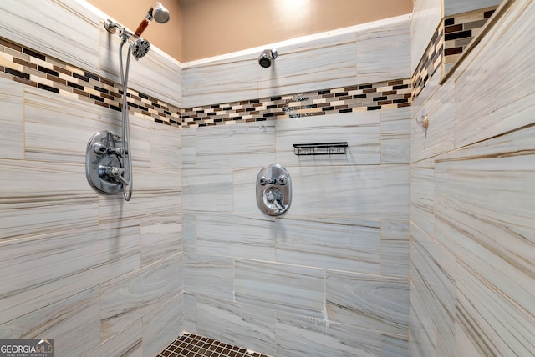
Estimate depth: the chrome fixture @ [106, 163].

1.44 m

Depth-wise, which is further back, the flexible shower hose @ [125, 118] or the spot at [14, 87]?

the flexible shower hose @ [125, 118]

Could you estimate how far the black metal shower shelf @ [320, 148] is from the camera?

1.62 m

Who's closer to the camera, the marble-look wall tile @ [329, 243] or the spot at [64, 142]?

the spot at [64, 142]

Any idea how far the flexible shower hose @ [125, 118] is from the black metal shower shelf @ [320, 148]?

1.04 m

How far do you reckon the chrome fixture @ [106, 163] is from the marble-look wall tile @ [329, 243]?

1.25 m

